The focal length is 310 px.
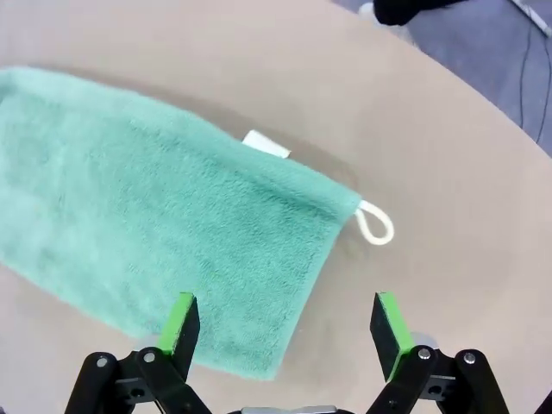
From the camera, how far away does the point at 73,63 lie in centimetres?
19.5

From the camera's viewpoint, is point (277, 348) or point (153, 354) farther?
point (277, 348)

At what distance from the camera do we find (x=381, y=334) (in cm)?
11.6

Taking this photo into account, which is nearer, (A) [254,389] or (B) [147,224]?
(B) [147,224]

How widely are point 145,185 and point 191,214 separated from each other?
0.040 metres

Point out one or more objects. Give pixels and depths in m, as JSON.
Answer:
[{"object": "white tag", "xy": [266, 144], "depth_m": 0.209}]

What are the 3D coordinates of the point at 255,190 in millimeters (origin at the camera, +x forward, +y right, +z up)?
(211, -15, 15)

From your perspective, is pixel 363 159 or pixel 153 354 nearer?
pixel 153 354

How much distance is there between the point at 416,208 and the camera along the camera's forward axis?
0.719 feet

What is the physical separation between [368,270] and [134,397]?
0.185m

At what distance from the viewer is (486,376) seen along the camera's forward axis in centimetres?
7.2

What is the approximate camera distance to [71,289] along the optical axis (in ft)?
0.746

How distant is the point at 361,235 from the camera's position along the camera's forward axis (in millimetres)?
222

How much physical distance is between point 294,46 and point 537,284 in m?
0.322

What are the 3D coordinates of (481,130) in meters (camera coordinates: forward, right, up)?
(0.210, 0.166, 0.066)

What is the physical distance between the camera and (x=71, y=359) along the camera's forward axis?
24.2 centimetres

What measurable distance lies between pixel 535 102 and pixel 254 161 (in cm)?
160.3

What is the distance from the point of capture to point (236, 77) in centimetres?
20.1
